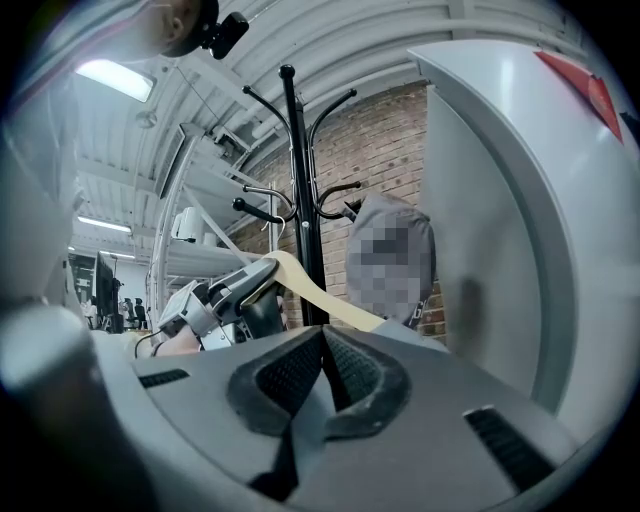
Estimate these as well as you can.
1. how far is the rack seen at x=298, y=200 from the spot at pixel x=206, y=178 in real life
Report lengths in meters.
approximately 0.813 meters
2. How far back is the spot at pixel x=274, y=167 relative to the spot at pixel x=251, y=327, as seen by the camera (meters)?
approximately 1.038 meters
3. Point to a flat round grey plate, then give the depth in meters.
I don't see the flat round grey plate anywhere in the frame.
